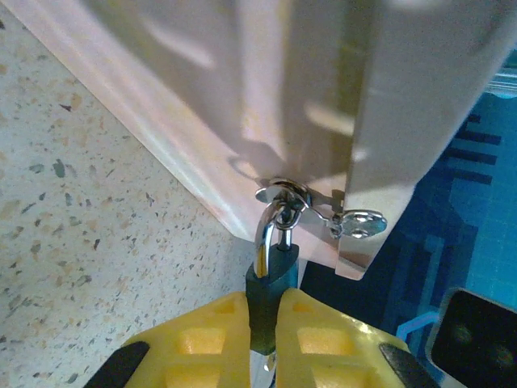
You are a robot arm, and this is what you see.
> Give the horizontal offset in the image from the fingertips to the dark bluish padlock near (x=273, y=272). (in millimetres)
3mm right.
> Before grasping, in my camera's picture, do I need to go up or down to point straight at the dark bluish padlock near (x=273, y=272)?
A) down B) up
B
